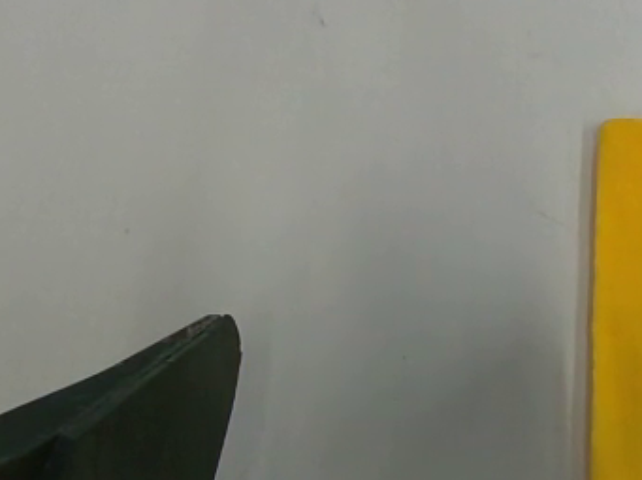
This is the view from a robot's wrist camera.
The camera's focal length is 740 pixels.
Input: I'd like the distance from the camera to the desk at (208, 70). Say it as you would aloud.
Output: twenty-three centimetres
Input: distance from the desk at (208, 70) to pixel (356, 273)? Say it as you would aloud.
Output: eight centimetres
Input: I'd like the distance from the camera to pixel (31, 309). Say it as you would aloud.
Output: twenty-one centimetres
